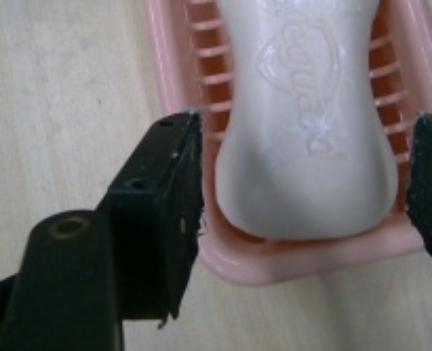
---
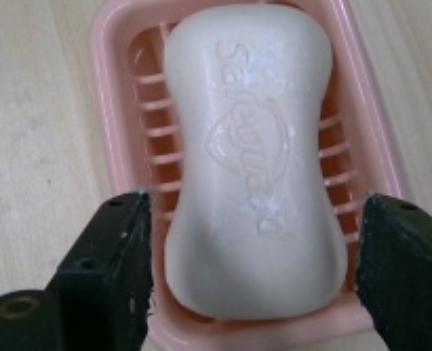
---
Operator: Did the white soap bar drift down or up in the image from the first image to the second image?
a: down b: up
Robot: a: down
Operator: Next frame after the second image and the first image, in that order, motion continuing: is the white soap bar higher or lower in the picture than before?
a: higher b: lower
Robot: a: higher
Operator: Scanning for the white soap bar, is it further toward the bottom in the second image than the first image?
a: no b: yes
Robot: b: yes
